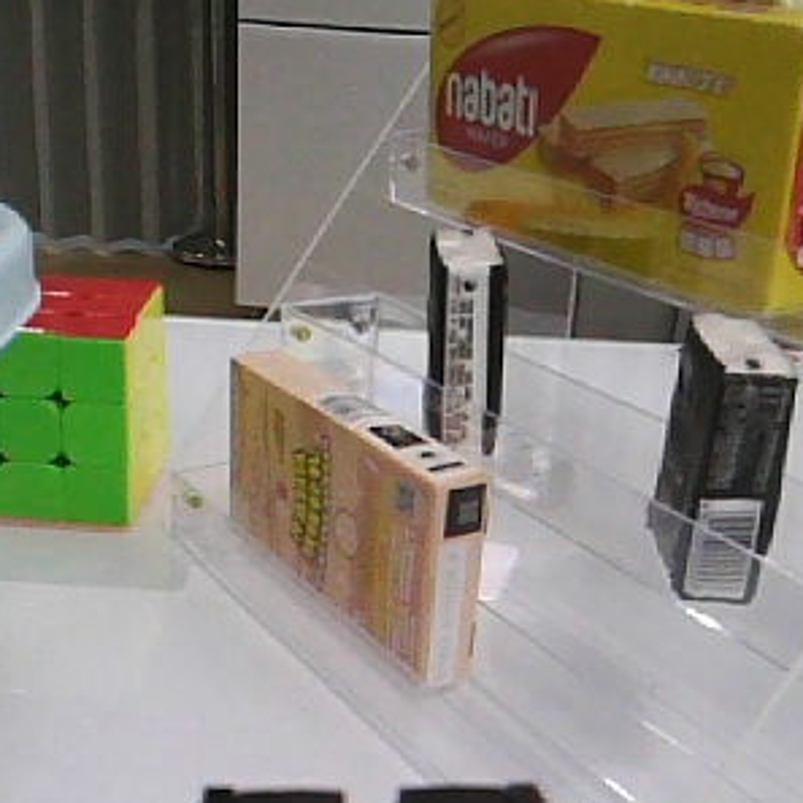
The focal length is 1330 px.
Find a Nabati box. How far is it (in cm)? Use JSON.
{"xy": [655, 101], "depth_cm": 45.3}
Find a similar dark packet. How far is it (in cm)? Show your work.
Position in the image: (466, 331)
Opposite edges: (427, 340), (503, 343)
Apparent span = sqrt((503 - 427)^2 + (343 - 340)^2) = 76 px
Actual span ≈ 2.8 cm
Distance = focal length * actual span / apparent span = 1330 * 2.8 / 76 = 49.0 cm
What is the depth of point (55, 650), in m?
0.51
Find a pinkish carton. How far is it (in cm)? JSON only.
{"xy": [358, 520], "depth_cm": 49.8}
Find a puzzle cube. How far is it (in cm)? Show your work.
Position in the image: (66, 398)
Opposite edges: (64, 277), (64, 525)
Apparent span = 525 - 277 = 248 px
Actual span ≈ 11.8 cm
Distance = focal length * actual span / apparent span = 1330 * 11.8 / 248 = 63.3 cm
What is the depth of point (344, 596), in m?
0.52
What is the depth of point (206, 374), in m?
0.80
